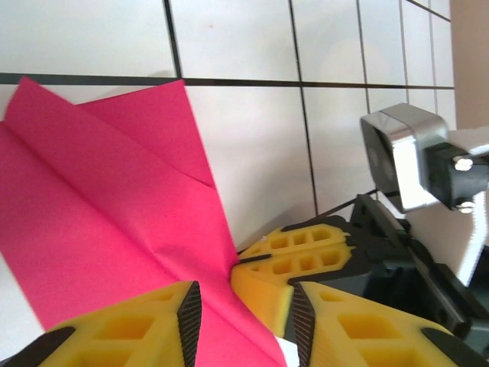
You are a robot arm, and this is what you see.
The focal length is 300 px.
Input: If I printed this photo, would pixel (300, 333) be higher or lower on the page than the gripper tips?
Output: lower
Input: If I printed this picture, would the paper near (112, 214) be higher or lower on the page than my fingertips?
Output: higher
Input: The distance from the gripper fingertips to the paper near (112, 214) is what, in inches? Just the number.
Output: 2.7
